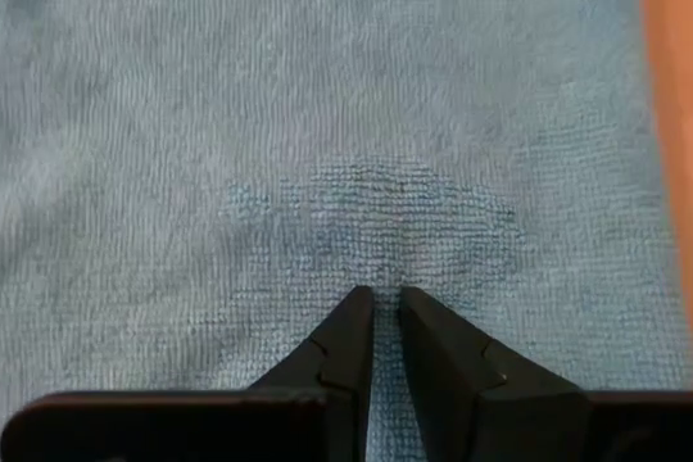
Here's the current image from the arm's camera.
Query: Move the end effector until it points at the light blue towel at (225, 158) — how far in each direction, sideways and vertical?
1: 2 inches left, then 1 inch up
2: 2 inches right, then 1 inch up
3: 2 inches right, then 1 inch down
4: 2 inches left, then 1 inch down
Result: 1
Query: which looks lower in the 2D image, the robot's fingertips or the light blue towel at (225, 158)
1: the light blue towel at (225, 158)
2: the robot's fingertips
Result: 2
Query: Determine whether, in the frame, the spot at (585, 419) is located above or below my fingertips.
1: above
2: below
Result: 2
